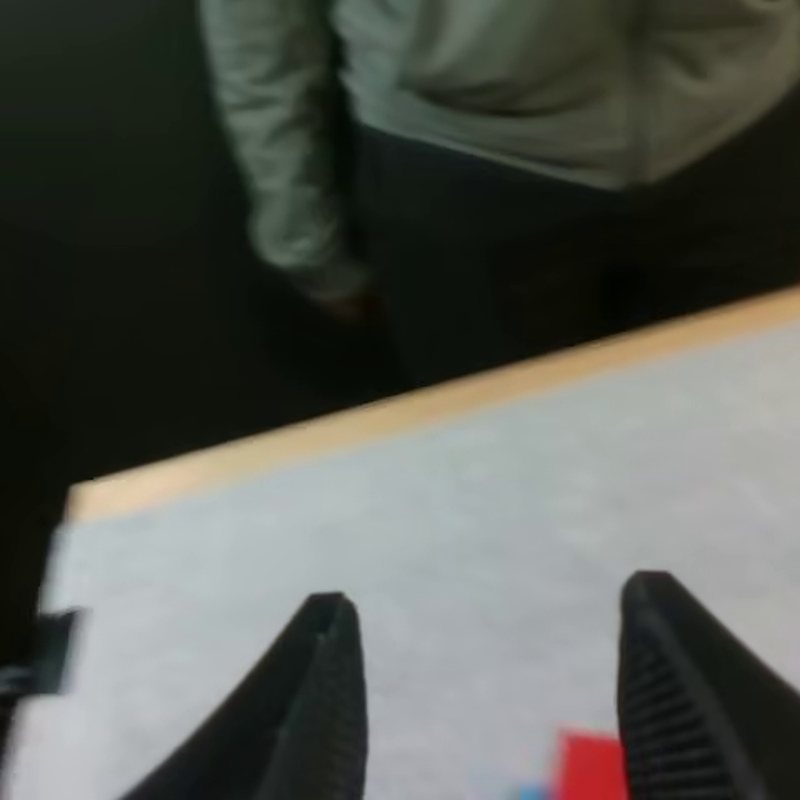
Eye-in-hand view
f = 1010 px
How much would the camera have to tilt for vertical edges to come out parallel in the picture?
33 degrees.
